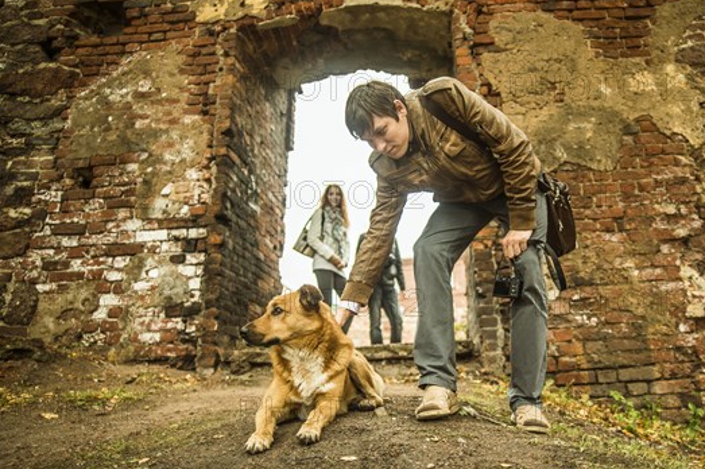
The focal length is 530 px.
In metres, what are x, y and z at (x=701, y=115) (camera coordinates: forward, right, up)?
(4.55, 3.09, 1.06)

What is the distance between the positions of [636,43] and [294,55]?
136 inches

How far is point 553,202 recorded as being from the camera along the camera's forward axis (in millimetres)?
2594

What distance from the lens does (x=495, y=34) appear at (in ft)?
16.3

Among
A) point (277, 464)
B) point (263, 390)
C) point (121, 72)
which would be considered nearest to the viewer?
point (277, 464)

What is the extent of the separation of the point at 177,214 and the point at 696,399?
4.56 meters

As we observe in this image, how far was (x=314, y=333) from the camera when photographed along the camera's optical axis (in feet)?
8.84

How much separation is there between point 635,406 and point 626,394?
0.10 meters

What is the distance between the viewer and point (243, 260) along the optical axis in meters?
5.32

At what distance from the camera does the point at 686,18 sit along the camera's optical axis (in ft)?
15.7

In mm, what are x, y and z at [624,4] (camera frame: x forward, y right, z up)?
(4912, 2590, 2186)

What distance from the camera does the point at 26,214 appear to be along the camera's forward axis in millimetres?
5006

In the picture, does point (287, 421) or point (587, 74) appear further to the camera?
point (587, 74)

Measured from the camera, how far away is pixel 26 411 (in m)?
3.44

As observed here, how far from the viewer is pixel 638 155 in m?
4.49

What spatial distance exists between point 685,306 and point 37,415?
15.4 feet

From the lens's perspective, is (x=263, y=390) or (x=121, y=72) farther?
(x=121, y=72)

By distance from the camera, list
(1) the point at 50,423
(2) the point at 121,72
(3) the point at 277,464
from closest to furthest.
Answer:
(3) the point at 277,464 → (1) the point at 50,423 → (2) the point at 121,72

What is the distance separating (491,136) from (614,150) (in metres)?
2.76

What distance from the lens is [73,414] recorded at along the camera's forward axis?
3.40 meters

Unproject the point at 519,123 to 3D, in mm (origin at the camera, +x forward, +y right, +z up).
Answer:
(4702, 1509, 1004)

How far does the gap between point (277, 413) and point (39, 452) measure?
3.82ft

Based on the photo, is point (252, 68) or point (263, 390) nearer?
point (263, 390)
